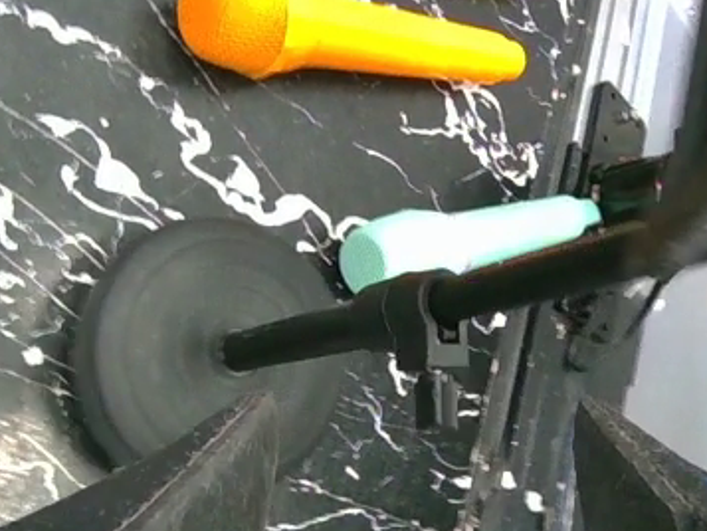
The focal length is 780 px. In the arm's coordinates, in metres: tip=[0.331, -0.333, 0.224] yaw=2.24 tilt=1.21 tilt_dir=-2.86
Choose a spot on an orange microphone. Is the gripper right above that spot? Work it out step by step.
Orange microphone: at (252, 18)
Where the gripper would land: (37, 432)
Error right in the picture ≈ 0.054 m
Error up in the picture ≈ 0.173 m
Picture right, in the arm's axes = (cos(yaw), sin(yaw)) = (cos(2.24), sin(2.24)) = (-0.620, 0.784)
Picture up, in the arm's axes = (-sin(yaw), cos(yaw)) = (-0.784, -0.620)
Move = error right × picture right + error up × picture up = 0.054 × (-0.620, 0.784) + 0.173 × (-0.784, -0.620) = (-0.169, -0.065) m
New position = tip + move = (0.331, -0.333) + (-0.169, -0.065) = (0.162, -0.398) m
Length of the move = √((-0.169)² + (-0.065)²) = 0.181 m
Lined up (within 0.02 m)? 0.181 ≥ 0.02, so no
